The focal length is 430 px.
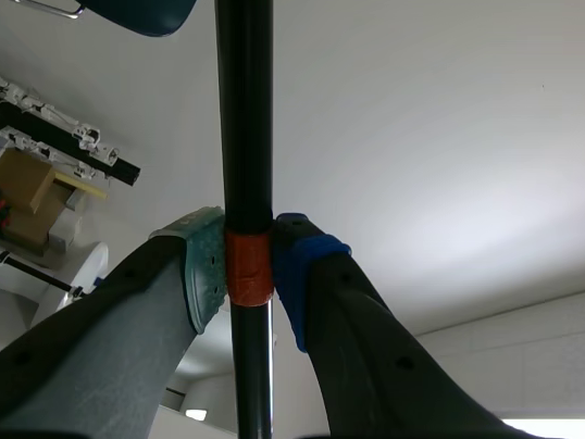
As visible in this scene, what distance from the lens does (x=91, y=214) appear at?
2511 millimetres

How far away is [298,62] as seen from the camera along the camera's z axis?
1.246 m

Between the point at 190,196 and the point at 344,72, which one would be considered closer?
the point at 344,72

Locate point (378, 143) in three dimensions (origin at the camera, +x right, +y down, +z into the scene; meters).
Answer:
(0.286, -0.251, 1.410)

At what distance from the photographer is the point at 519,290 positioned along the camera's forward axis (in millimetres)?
1839

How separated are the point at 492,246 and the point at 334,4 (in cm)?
110.2

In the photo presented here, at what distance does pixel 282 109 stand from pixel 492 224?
34.14 inches

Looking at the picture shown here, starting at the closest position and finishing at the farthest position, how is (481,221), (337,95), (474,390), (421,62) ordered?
(421,62), (337,95), (481,221), (474,390)

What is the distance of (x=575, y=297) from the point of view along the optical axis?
1.698 meters

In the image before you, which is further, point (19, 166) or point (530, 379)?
point (19, 166)

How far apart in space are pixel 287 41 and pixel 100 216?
5.941ft

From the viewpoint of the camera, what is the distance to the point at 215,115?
5.070 ft

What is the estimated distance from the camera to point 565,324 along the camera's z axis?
1683mm

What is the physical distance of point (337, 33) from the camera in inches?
44.49

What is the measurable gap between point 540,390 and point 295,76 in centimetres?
151.2

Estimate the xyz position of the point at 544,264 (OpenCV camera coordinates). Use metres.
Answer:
(0.973, 0.174, 1.638)

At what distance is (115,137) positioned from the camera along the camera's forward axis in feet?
6.099

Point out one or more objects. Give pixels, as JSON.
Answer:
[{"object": "rod", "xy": [243, 98]}]
